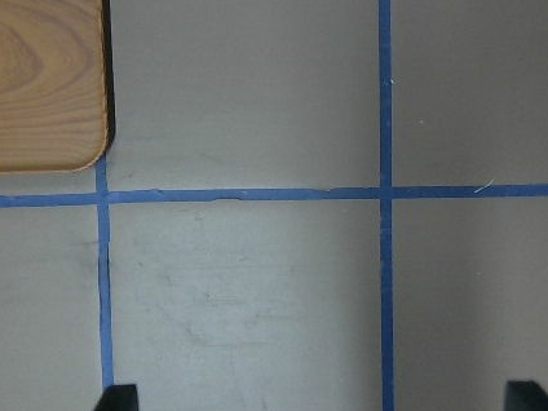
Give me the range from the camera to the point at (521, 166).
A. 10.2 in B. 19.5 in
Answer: B
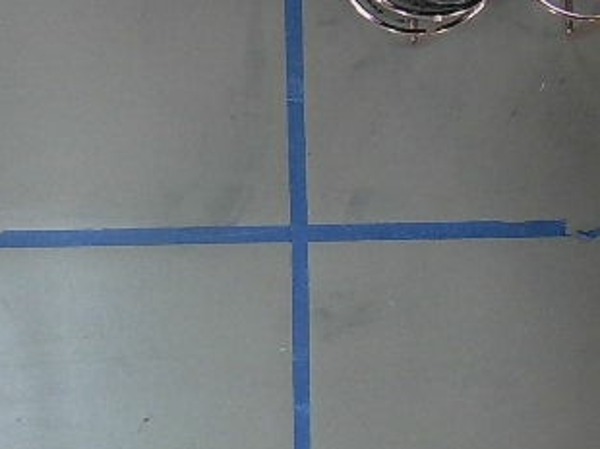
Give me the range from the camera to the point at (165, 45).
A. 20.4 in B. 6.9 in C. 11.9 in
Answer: A
